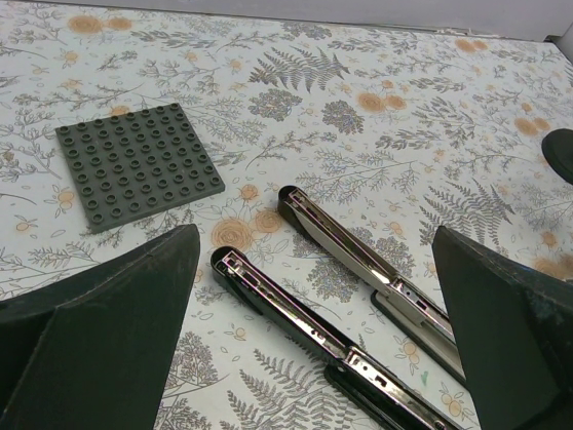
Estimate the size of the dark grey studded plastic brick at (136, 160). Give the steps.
Actual size: about 12.3 cm
Edges: (75, 181), (197, 140)
Apparent size = sqrt((197 - 75)^2 + (181 - 140)^2) = 129 px
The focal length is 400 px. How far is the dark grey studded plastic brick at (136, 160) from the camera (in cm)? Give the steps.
Distance = focal length * actual size / apparent size = 400 * 12.3 / 129 = 38.1 cm
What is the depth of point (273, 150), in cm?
46.8
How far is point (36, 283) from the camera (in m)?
0.321
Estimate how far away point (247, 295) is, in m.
0.343
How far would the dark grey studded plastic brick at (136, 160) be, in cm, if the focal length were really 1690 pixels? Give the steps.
Distance = focal length * actual size / apparent size = 1690 * 12.3 / 129 = 161.1 cm
